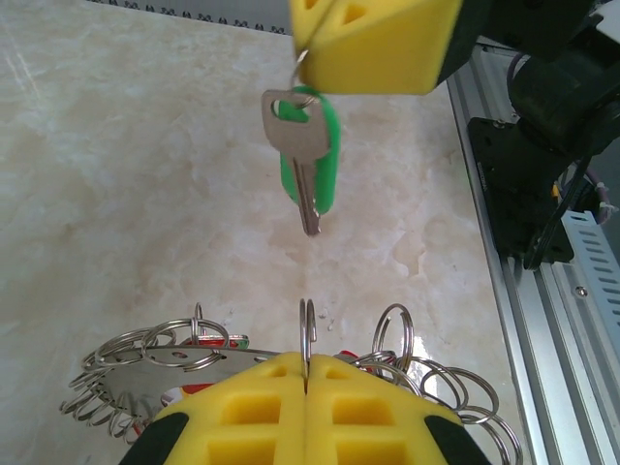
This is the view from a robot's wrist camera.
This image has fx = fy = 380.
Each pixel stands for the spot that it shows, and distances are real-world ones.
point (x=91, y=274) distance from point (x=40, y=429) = 107 mm
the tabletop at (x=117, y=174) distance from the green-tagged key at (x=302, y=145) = 295 mm
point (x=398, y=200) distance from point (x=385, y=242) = 57 mm
